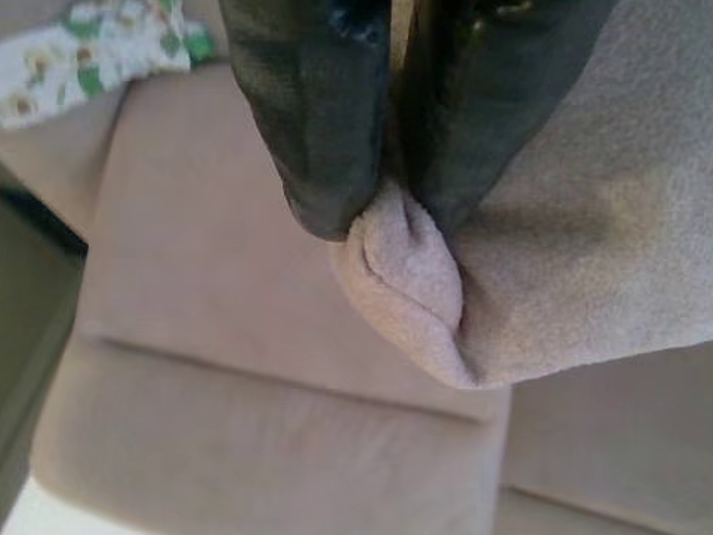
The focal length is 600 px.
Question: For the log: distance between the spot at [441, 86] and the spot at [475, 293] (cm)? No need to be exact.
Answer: 4 cm

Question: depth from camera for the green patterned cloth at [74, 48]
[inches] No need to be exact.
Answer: 25 in

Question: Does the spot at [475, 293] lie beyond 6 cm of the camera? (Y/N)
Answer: Y

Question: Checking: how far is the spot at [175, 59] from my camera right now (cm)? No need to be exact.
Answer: 71 cm

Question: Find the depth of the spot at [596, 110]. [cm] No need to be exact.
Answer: 9 cm

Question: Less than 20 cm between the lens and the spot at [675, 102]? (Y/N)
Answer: Y

